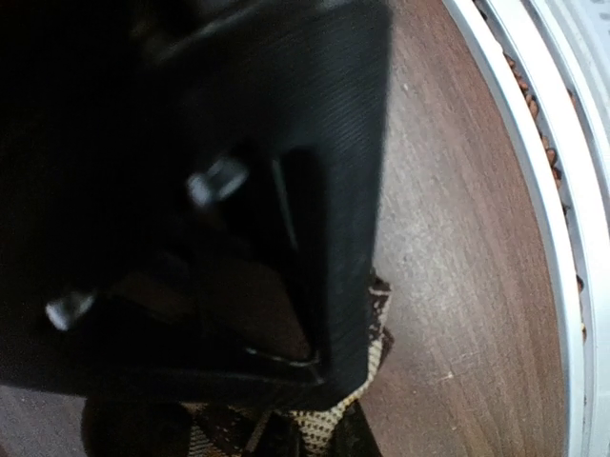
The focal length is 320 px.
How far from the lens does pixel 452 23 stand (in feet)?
0.32

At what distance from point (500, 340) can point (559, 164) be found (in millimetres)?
76

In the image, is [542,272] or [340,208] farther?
[542,272]

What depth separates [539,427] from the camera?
4.47 inches

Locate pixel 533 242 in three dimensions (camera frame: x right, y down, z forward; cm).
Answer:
(8.6, 0.2, 10.5)

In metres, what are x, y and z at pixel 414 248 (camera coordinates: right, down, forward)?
(0.033, 0.004, 0.103)

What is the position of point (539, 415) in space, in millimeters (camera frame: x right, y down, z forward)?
(110, 86, 113)

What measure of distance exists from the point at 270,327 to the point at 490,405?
11.0cm

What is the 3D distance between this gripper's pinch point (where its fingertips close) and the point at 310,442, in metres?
0.03

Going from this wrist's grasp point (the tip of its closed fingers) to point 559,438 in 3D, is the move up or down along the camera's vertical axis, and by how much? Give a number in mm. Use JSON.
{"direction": "down", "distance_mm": 56}

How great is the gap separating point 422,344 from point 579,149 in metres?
0.11

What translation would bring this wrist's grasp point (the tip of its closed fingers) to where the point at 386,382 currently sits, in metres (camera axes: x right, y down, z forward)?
(0.025, -0.001, 0.013)

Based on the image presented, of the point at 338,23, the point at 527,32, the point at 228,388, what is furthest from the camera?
the point at 527,32

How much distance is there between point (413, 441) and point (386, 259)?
0.256 feet

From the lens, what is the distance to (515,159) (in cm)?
10.3

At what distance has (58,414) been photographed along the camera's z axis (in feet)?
0.33

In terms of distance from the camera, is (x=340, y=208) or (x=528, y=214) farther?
(x=528, y=214)

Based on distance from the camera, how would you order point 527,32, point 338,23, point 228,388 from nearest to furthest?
point 338,23 < point 228,388 < point 527,32

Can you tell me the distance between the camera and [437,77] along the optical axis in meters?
0.10

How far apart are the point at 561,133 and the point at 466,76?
50 millimetres

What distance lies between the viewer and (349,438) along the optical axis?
65mm

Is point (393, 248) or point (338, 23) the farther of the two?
point (393, 248)

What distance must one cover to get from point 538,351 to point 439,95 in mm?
113

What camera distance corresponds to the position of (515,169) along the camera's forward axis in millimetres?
103

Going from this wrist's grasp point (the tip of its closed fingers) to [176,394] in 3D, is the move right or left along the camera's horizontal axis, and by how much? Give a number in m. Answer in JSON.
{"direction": "left", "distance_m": 0.024}

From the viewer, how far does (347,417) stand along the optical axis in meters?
0.07

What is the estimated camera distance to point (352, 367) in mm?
66
